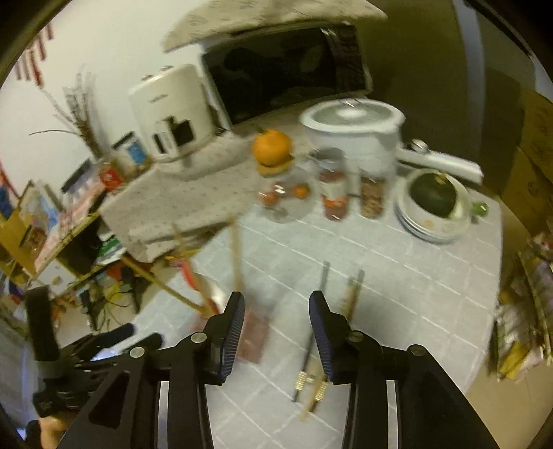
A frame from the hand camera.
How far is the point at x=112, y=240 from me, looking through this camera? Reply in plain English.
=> The range from the camera to the point at x=112, y=240 is 70.3 centimetres.
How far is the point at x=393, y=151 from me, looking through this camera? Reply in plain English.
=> The range from the camera to the point at x=393, y=151 is 36.9 centimetres.
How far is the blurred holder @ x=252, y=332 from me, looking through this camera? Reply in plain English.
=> The range from the camera to the blurred holder @ x=252, y=332 is 28.0 centimetres.
